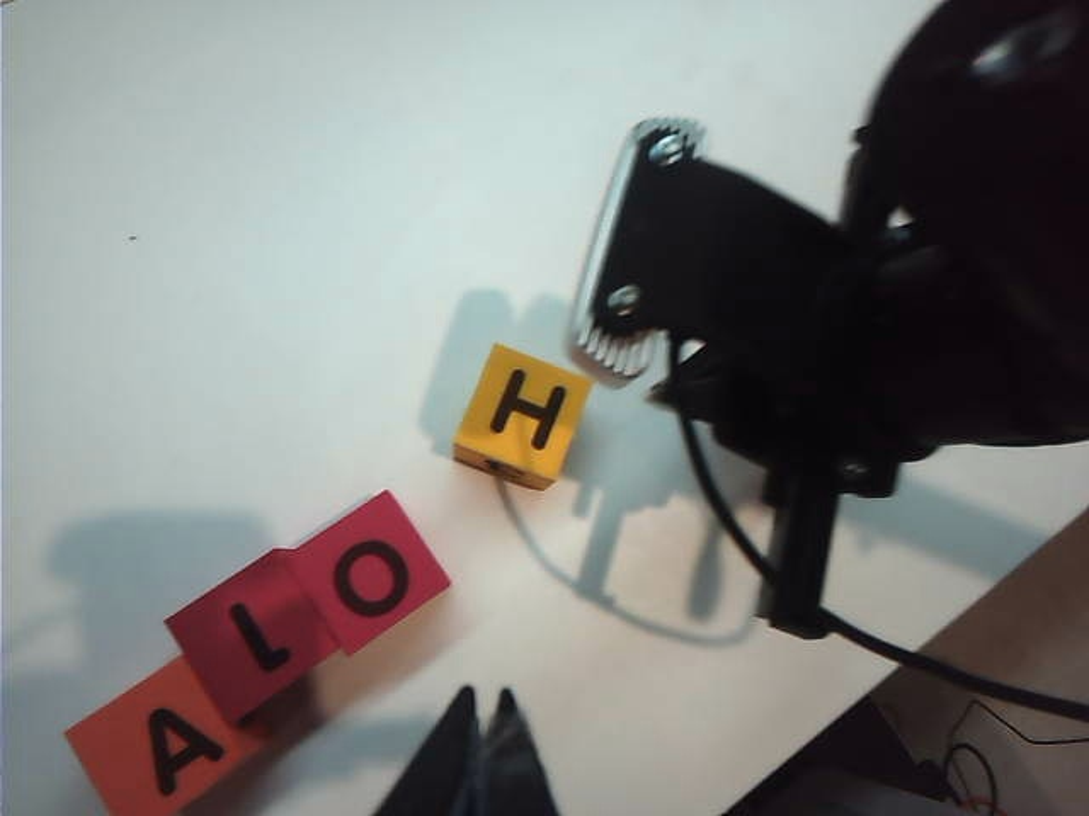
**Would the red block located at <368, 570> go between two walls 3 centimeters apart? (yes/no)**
no

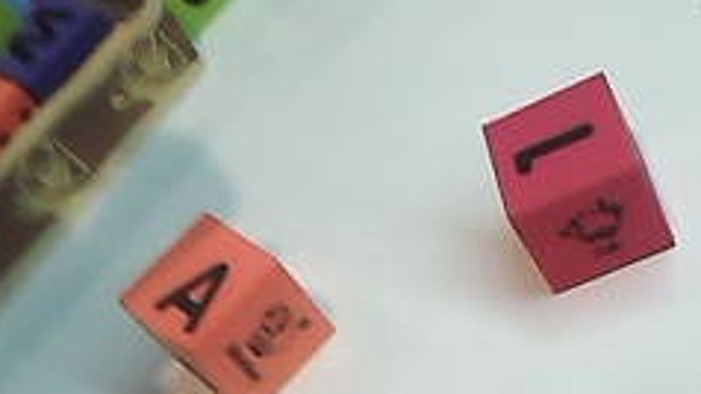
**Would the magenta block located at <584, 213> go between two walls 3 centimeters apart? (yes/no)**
no

